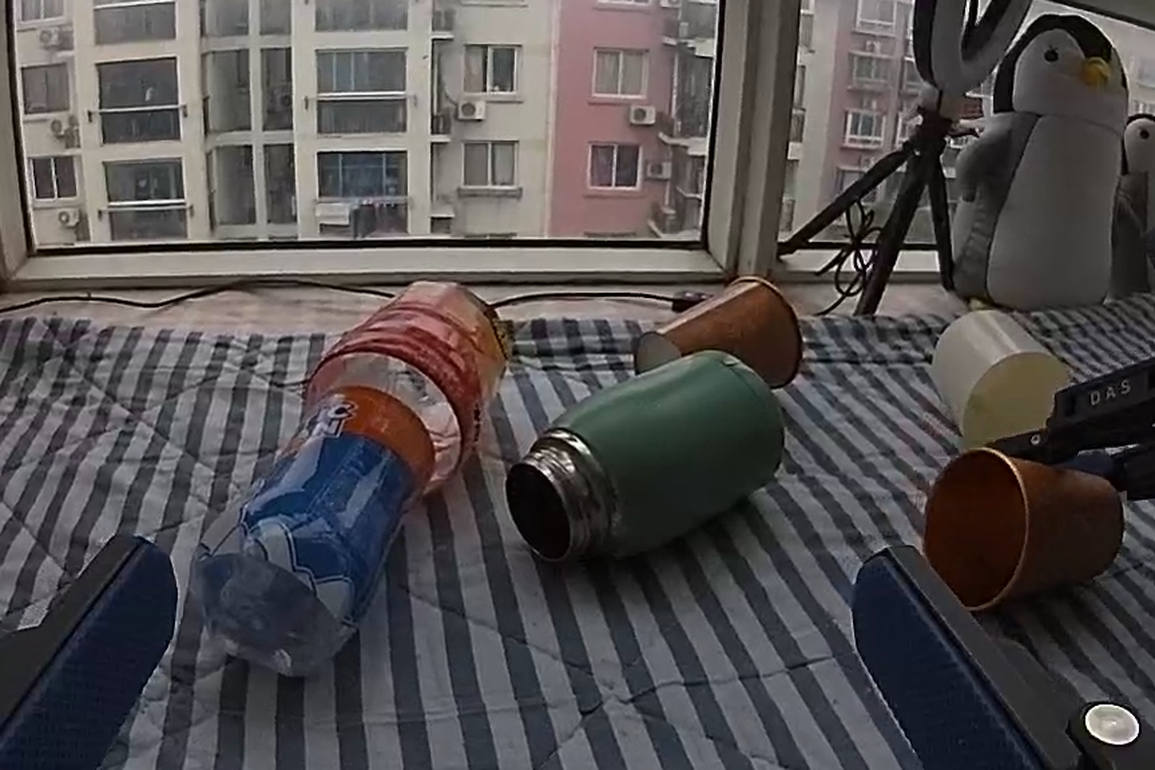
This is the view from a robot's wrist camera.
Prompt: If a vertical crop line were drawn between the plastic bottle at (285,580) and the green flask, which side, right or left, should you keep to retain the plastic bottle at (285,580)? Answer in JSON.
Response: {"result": "left"}

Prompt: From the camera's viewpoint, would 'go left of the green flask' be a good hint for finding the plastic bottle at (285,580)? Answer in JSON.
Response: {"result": "yes"}

